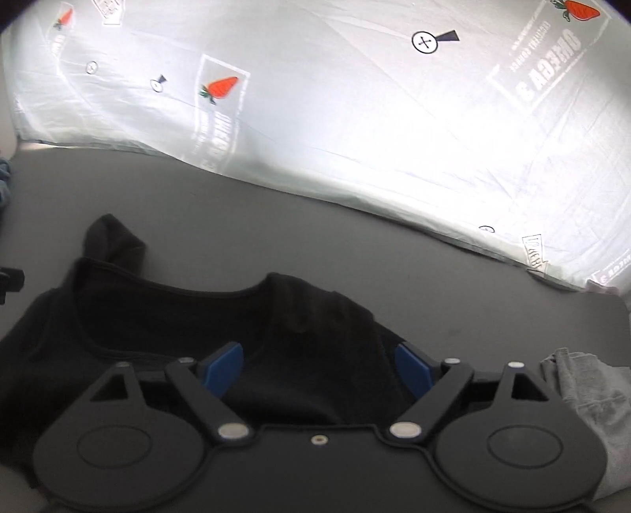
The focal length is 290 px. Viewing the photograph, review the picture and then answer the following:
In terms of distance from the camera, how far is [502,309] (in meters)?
0.389

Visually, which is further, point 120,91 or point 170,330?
point 120,91

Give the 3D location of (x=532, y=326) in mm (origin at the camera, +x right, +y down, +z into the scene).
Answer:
(335, 86, 378)

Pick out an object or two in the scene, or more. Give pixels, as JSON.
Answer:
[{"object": "grey garment", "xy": [584, 387]}]

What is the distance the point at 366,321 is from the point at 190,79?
410 millimetres

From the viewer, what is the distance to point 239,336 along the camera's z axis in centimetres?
26.7

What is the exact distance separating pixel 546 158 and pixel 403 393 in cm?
36.4

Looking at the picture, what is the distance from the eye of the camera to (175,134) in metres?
0.415

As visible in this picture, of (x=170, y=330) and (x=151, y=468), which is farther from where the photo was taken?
(x=170, y=330)

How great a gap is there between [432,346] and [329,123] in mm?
307

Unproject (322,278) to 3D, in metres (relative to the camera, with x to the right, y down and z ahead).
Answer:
(0.000, 0.007, 0.352)

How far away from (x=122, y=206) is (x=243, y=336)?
0.285 m

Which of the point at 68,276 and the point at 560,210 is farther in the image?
the point at 560,210

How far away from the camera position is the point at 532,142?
288 mm

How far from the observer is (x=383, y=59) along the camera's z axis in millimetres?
262

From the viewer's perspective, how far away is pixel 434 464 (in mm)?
45

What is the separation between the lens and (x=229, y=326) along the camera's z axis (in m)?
0.271

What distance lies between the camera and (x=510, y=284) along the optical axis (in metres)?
0.435
